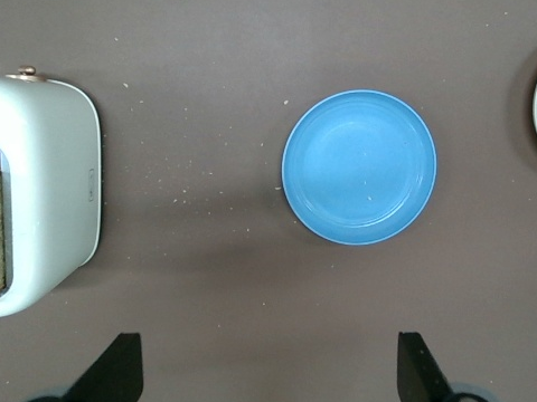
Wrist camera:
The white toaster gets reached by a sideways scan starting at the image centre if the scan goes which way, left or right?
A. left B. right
A
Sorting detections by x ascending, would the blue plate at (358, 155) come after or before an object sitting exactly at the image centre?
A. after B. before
A
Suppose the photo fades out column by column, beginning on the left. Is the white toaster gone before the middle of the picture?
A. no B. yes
B
